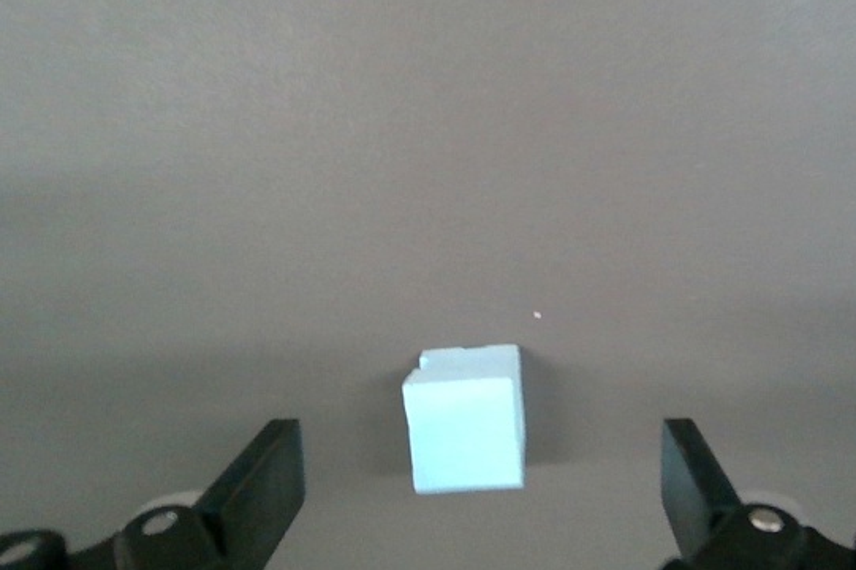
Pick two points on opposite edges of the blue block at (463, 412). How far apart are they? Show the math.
True size: about 8.3 cm
Endpoints: (460, 349), (469, 491)
Size in pixels = sqrt((469 - 460)^2 + (491 - 349)^2) = 142 px
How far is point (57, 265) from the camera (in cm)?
38.0
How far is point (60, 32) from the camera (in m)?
0.367
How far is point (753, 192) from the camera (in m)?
0.370
